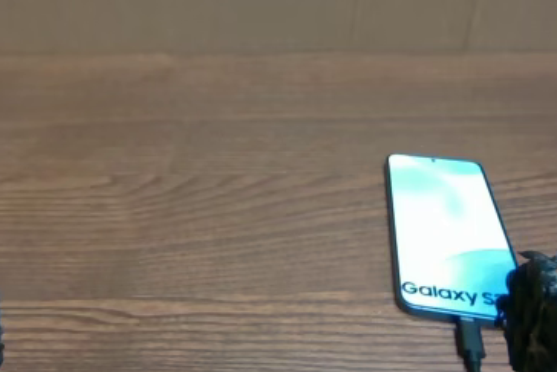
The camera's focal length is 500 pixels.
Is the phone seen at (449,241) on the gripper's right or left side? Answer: Right
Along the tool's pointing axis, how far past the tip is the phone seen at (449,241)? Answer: 189 millimeters
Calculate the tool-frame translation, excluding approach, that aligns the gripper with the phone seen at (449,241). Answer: Right: 140 millimeters, then down: 144 millimeters
